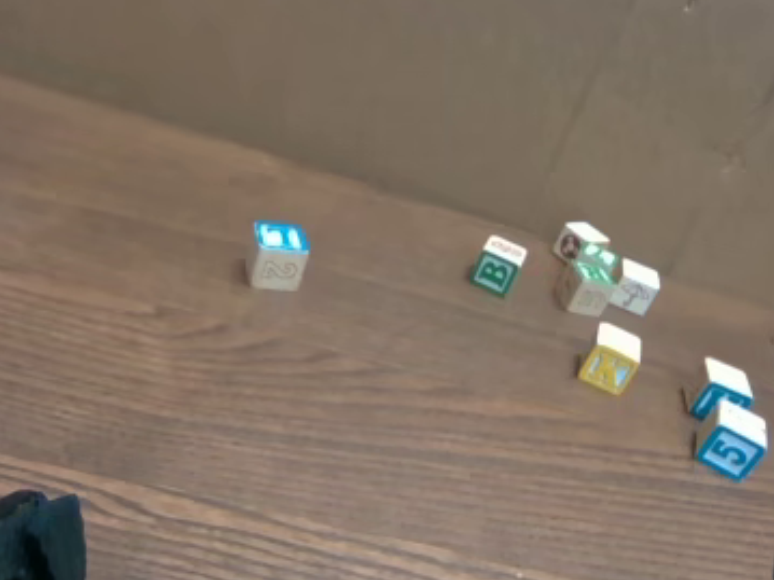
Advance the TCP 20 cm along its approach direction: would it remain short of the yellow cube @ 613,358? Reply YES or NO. YES
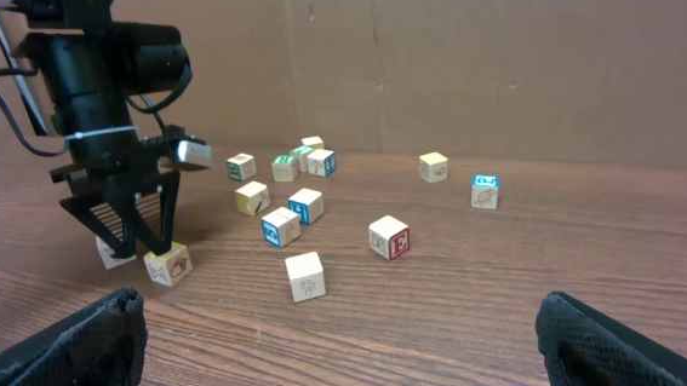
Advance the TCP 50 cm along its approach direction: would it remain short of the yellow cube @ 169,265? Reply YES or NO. NO
